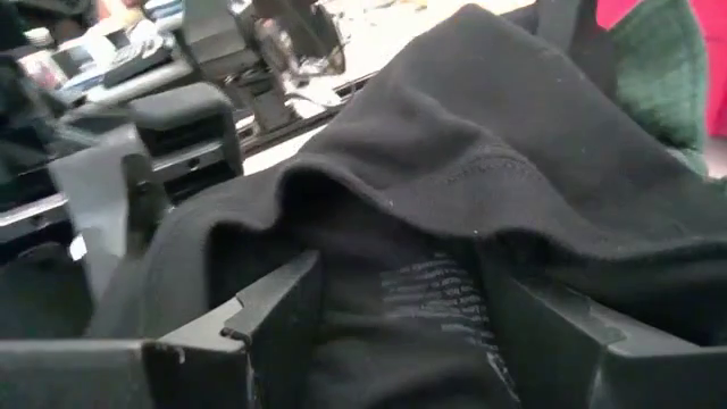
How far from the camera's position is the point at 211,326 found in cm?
6.3

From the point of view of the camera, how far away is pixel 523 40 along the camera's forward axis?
0.379 ft

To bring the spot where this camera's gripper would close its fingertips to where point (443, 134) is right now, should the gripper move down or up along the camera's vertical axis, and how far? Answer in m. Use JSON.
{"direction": "up", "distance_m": 0.038}

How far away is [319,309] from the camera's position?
100mm

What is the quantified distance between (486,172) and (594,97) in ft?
0.140

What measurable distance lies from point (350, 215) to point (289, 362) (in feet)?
0.142

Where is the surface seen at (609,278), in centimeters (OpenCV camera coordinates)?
(5.5, 1.6, 8.3)

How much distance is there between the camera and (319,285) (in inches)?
3.91

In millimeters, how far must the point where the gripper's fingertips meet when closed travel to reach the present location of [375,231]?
15

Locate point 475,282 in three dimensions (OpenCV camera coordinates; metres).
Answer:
(0.030, 0.021, 0.100)

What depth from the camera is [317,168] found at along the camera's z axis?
3.85 inches

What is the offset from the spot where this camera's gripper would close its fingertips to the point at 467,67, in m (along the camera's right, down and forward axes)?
(0.022, -0.063, 0.008)

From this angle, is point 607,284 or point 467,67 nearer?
point 607,284

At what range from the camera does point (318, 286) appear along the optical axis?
9.7 cm

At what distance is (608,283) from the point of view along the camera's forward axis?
0.083 m

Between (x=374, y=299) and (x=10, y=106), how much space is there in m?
0.160

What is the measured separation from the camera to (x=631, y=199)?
9.7 cm

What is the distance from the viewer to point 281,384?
72 mm

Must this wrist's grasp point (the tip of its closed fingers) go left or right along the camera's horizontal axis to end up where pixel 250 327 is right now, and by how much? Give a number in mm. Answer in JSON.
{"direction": "left", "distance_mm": 30}

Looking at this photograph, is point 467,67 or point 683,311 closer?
point 683,311

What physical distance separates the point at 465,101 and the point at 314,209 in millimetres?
57

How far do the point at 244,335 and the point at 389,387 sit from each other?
45 mm

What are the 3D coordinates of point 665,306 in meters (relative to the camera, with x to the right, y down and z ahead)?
(0.068, 0.023, 0.083)
